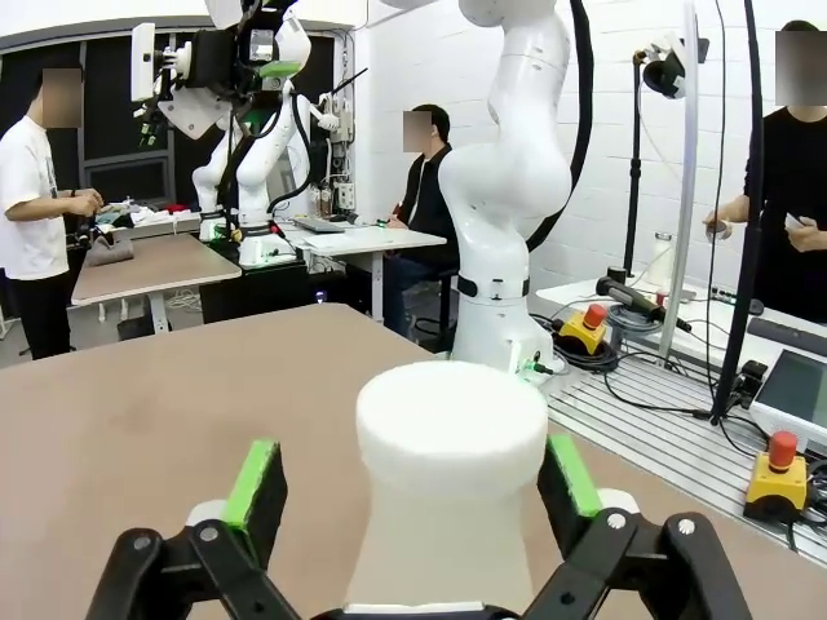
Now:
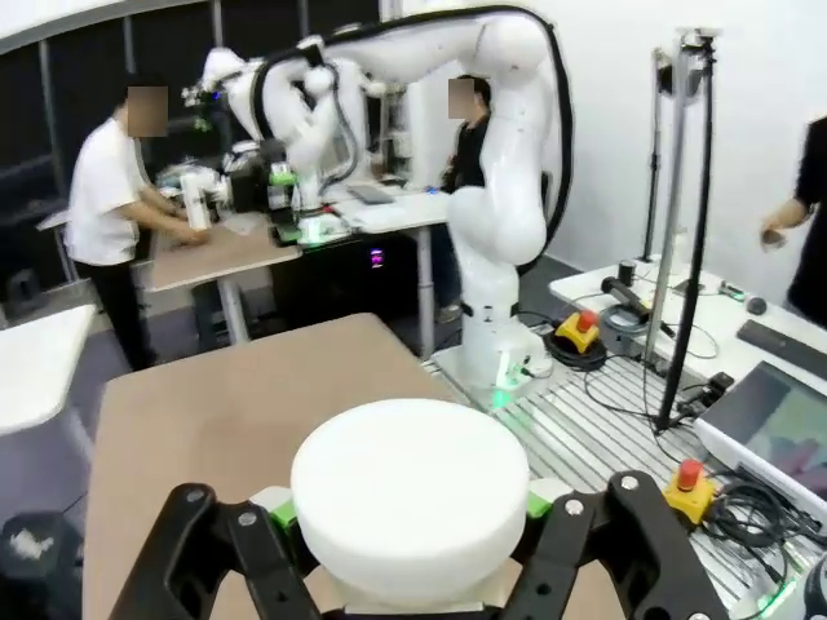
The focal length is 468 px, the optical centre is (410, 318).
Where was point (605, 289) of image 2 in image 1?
[601, 292]
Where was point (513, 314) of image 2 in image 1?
[524, 294]
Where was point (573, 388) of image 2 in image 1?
[592, 390]
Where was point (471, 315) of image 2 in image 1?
[473, 294]
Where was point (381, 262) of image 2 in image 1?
hidden
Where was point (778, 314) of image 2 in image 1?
[773, 313]
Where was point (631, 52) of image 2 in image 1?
hidden
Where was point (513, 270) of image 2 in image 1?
[522, 240]
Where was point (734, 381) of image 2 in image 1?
[768, 368]
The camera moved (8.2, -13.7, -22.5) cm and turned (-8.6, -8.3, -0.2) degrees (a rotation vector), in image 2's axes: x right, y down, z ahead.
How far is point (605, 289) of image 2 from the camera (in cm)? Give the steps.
Same point in image 1: (601, 292)
Lens distortion: too large to triangulate
Depth by eye ≈ 117.2 cm
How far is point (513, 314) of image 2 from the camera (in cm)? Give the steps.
Same point in image 1: (524, 294)
Lens distortion: small
With the camera's turn undone = (524, 294) rotated by (8.6, 8.3, 0.2) degrees = (602, 220)
Disparity in y = 220 − 314 = -94 px
Pixels from centre = 220 − 318 = -98 px
Depth = (focal length × move down − pixels from centre × move ahead) ÷ disparity = (468 × (-13.7) − (-98) × (-22.5)) ÷ (-94) = (-6411.6 − 2205) ÷ (-94) = -8616.6 ÷ (-94) = 91.7 cm
